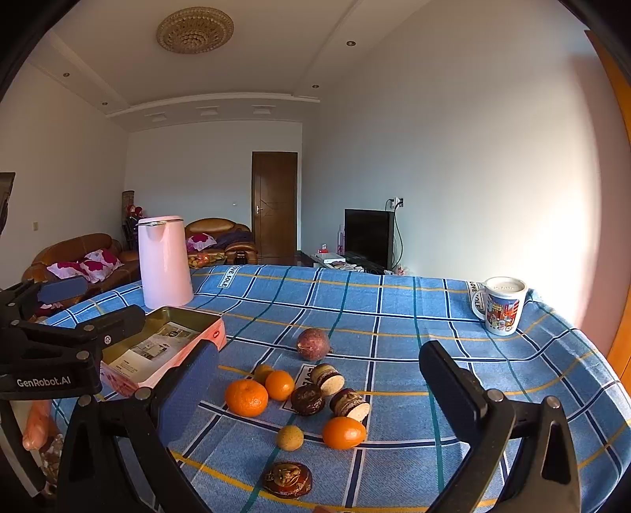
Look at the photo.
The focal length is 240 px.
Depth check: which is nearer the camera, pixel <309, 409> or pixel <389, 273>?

Pixel <309, 409>.

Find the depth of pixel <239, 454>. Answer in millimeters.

Roughly 172mm.

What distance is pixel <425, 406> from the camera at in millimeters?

Roughly 230mm.

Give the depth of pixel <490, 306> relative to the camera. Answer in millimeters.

Roughly 380mm.

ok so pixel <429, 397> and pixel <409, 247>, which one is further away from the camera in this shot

Pixel <409, 247>.

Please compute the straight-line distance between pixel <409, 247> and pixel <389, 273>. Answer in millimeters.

Roughly 288mm.

